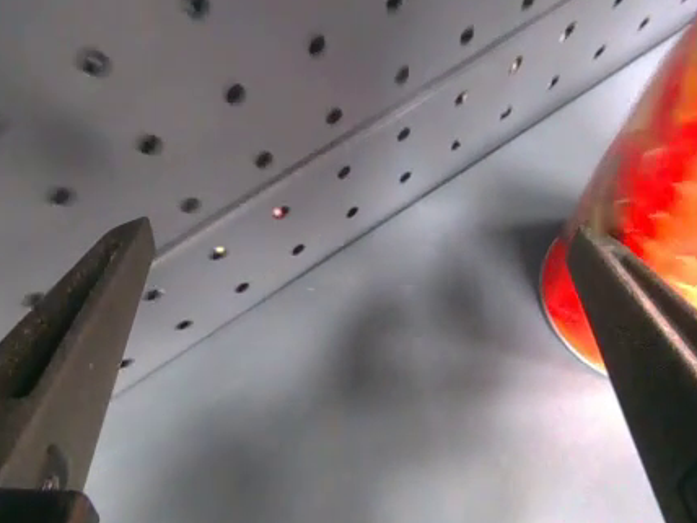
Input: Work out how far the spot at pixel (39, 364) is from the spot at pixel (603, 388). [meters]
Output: Around 0.160 meters, point to point.
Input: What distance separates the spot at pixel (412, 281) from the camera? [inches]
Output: It's 7.7 inches away.
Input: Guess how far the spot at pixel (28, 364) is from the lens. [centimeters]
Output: Its depth is about 8.2 centimeters.
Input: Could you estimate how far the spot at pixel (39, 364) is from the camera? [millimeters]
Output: About 84 millimeters from the camera.
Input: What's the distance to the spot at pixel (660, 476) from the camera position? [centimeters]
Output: 9.4 centimeters or so.
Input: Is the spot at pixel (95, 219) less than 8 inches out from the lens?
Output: yes
